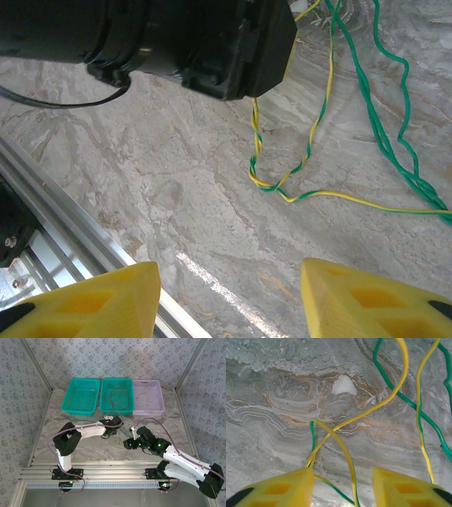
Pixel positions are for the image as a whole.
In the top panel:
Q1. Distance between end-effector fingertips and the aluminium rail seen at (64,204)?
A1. 30.5 centimetres

